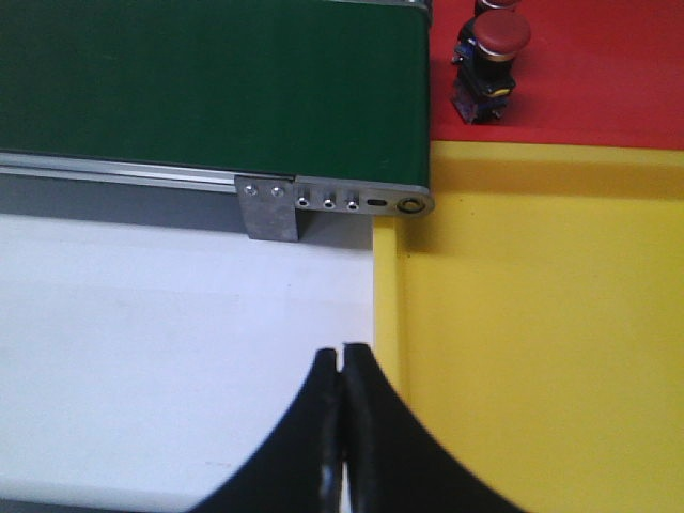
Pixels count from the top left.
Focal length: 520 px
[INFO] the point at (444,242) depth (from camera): 356 millimetres
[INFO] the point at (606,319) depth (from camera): 332 millimetres
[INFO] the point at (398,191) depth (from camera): 293 millimetres
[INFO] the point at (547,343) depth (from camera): 324 millimetres
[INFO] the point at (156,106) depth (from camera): 316 millimetres
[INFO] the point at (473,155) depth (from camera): 356 millimetres
